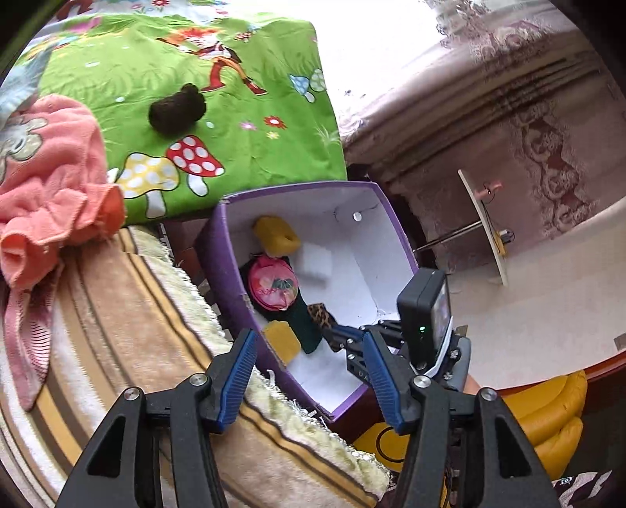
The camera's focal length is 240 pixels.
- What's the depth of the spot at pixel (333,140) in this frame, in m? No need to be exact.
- around 0.3 m
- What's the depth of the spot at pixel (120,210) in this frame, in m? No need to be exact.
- around 0.1 m
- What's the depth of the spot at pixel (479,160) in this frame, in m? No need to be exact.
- around 1.2 m
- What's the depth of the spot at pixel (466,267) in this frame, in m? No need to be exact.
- around 1.6 m
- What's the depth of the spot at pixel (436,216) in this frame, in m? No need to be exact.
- around 1.6 m
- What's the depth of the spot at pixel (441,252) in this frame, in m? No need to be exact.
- around 1.7 m
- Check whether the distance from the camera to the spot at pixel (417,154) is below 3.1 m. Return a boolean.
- true
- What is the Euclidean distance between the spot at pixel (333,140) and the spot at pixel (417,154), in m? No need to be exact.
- around 1.4 m
